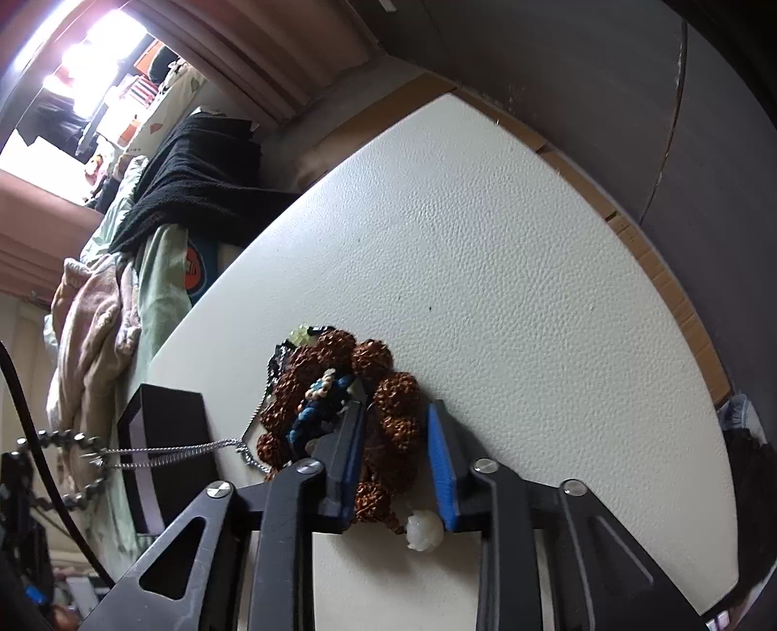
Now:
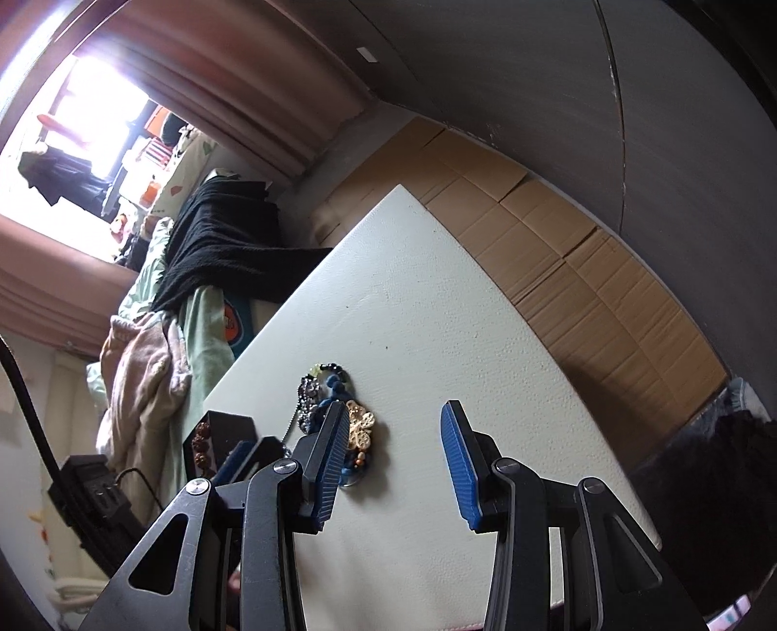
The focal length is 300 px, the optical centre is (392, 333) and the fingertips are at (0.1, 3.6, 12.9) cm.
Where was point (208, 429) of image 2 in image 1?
[141, 407]
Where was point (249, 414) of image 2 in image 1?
[198, 388]
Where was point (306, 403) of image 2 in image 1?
[279, 383]
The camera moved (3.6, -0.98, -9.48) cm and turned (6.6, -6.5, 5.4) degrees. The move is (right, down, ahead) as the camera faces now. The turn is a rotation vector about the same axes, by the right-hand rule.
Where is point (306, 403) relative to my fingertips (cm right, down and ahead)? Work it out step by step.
In image 1: (279, 383)
Lens distortion: small
With the camera's turn undone = (279, 383) rotated by (-6.6, 6.5, -5.4) degrees = (321, 426)
Shift in y = 426 - 403 = 23 px
Pixels from centre = 426 - 333 = 93 px
Depth = (focal length * move down - pixels from centre * move ahead) / shift = (300 * (-0.98) - 93 * (-9.48)) / 23 = (-294 - (-881.64)) / 23 = 587.64 / 23 = 25.5 cm
Right of the camera ≈ -7.8 cm
Down from the camera ≈ 6.2 cm
Offset = (right, down, depth) - fingertips = (-7.8, 6.2, 25.5) - (0.1, 3.6, 12.9) = (-7.9, 2.6, 12.6) cm
Would closing now pinch that exact spot? no
